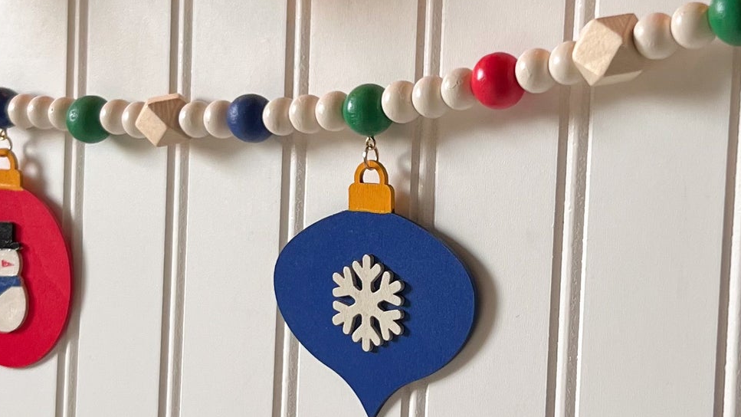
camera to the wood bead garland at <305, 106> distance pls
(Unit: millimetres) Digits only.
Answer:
844
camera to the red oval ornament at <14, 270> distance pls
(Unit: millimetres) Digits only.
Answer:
953
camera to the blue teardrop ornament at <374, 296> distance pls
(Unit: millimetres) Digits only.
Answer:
834
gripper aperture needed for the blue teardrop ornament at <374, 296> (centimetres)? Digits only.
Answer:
7.7
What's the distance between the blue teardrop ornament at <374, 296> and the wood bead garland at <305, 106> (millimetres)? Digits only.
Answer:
86
